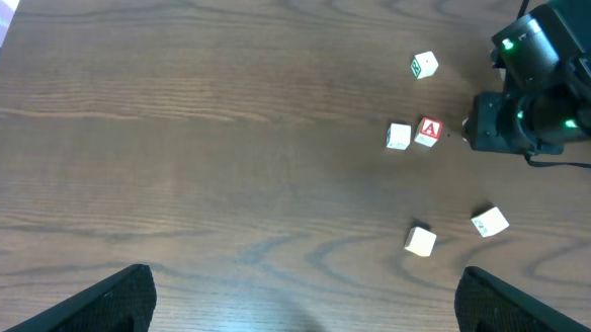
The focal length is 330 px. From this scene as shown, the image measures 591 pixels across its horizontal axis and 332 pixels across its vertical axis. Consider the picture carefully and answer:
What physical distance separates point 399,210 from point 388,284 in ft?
0.357

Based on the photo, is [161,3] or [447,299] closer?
[447,299]

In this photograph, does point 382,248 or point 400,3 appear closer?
point 382,248

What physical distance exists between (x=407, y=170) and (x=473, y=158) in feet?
0.351

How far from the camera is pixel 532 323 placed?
6.3cm

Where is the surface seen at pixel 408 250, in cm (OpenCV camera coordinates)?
(16.3, 12.2, 47.1)

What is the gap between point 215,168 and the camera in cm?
52.2

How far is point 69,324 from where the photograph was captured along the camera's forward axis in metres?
0.064

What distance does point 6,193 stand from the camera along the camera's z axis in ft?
1.718

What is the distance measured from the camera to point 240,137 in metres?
0.537

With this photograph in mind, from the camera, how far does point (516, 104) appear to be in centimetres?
32.4

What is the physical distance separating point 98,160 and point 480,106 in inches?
21.91

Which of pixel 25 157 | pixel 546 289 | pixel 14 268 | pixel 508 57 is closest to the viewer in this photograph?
pixel 508 57

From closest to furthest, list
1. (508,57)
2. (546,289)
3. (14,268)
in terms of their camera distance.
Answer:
1. (508,57)
2. (546,289)
3. (14,268)

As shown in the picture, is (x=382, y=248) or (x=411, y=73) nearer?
(x=382, y=248)

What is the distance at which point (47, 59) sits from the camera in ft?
1.977

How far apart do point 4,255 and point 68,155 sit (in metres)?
0.170

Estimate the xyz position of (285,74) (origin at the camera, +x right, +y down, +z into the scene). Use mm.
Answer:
(-16, -159, 571)

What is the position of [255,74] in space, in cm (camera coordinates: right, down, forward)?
(-6.9, -15.9, 57.4)

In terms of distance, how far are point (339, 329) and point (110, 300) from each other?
0.425m

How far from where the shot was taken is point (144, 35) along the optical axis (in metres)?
0.610

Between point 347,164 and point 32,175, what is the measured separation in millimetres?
504

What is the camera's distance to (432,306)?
446 mm
